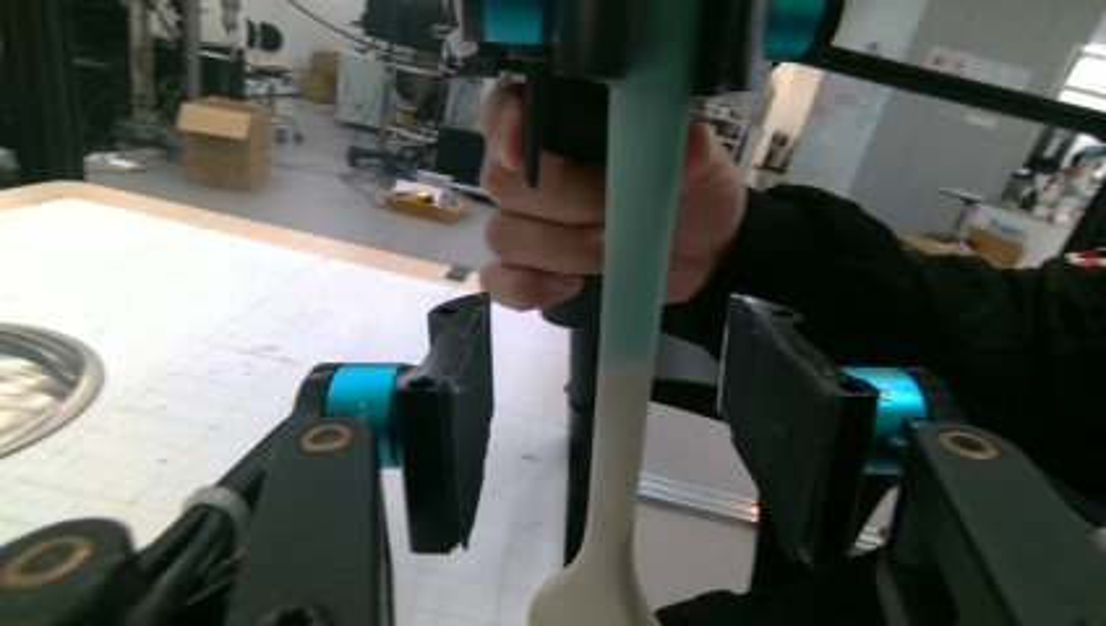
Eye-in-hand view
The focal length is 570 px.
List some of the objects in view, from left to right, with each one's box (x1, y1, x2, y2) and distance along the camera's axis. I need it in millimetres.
- round metal bowl: [0, 323, 104, 456], 300 mm
- brown cardboard box: [177, 97, 271, 190], 2611 mm
- office chair: [245, 21, 303, 143], 3566 mm
- brown cardboard box: [300, 73, 336, 104], 3909 mm
- brown cardboard box: [310, 50, 339, 81], 3859 mm
- brown cardboard box: [383, 190, 467, 224], 2881 mm

